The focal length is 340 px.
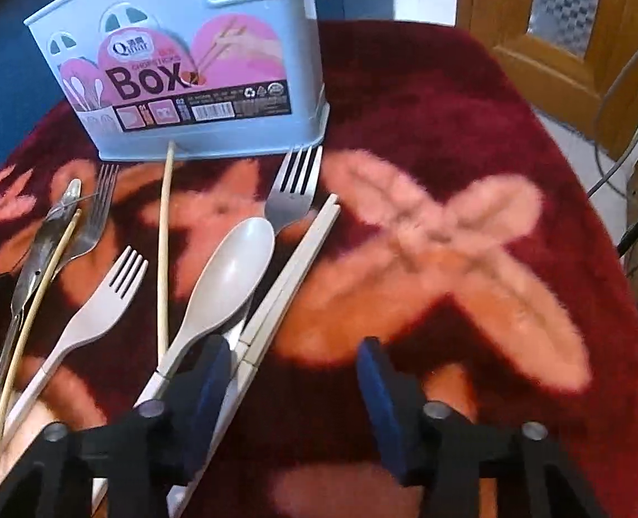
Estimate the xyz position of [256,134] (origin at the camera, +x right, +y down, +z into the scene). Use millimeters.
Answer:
(-39, -79, 204)

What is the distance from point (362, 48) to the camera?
1.000 ft

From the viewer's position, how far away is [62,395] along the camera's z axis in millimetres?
120

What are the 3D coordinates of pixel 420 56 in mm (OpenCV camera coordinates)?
(105, -202, 291)

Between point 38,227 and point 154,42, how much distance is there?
0.159 meters

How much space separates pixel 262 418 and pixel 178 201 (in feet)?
0.437

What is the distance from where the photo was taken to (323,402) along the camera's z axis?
0.393ft

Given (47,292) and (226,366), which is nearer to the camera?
(226,366)

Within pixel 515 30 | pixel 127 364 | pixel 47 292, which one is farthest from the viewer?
pixel 515 30

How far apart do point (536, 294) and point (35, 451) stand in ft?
0.634

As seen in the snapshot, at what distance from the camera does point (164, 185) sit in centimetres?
18.5

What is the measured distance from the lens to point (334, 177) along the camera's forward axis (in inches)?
7.70

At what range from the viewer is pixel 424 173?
0.638ft

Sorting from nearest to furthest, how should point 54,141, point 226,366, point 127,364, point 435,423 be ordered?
point 435,423 → point 226,366 → point 127,364 → point 54,141

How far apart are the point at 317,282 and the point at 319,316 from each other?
1.7 cm

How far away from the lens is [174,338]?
13.7 centimetres

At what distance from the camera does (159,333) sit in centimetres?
13.5

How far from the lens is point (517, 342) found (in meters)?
0.124

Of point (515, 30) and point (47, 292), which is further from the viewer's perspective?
point (515, 30)

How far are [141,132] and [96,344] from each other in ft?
0.487

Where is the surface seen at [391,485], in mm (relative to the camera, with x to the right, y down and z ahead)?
(27, 79, 100)

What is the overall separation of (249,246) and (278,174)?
0.203ft

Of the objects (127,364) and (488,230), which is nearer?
(127,364)
